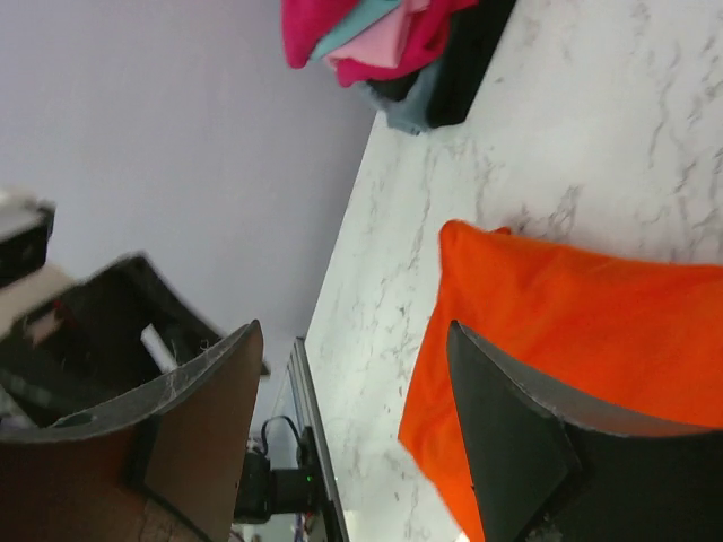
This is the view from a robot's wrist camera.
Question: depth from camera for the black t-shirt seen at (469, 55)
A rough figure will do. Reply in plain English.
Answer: I'd say 40 cm.

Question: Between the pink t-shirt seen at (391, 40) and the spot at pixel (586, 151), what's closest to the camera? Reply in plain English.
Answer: the spot at pixel (586, 151)

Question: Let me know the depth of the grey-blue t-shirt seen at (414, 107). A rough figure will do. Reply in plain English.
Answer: Its depth is about 45 cm.

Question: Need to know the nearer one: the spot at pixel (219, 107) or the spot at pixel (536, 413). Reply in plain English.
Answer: Closer: the spot at pixel (536, 413)

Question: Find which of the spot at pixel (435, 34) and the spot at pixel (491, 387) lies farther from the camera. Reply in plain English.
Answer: Looks like the spot at pixel (435, 34).

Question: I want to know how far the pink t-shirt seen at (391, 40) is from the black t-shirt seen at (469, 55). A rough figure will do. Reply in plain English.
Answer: Around 7 cm, point to point.

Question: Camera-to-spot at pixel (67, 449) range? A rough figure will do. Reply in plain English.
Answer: The camera is 5 cm from the spot at pixel (67, 449).

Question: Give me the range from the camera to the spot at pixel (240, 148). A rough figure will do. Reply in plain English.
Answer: Roughly 69 cm from the viewpoint.

